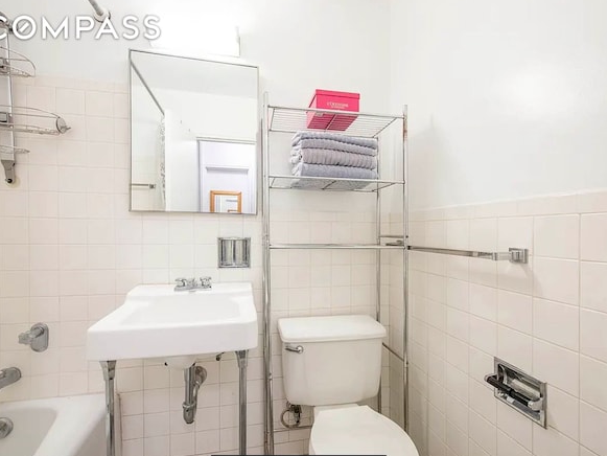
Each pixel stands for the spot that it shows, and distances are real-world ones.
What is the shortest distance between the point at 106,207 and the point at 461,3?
5.19 feet

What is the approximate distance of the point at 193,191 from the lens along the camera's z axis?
1335 millimetres

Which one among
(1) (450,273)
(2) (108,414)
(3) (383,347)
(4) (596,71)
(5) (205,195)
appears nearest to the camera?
(4) (596,71)

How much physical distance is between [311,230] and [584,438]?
108 cm

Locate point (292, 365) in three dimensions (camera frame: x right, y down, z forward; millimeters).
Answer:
(-48, 566, 1233)

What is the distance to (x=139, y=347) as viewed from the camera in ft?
2.76

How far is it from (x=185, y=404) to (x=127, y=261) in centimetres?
63

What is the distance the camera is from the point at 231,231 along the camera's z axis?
1.37 meters

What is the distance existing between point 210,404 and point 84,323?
0.65 m

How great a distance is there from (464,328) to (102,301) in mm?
1429

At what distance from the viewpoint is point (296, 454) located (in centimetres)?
143

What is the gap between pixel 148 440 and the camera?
4.21 ft

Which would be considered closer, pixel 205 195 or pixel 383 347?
pixel 205 195

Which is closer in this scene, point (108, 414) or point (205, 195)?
point (108, 414)

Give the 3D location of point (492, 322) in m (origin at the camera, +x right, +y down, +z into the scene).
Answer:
(0.59, 0.30, 0.95)

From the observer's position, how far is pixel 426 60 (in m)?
1.27

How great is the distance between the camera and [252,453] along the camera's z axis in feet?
4.56

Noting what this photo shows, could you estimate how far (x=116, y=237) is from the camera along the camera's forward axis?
1.27 meters

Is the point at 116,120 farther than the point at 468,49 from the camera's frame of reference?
Yes

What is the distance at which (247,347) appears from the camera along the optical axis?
2.96ft

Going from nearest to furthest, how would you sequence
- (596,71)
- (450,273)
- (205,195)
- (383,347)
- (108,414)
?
1. (596,71)
2. (108,414)
3. (450,273)
4. (205,195)
5. (383,347)

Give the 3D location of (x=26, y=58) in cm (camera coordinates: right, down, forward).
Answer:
(-112, -69, 120)

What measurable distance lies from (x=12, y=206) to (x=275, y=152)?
1.10 meters
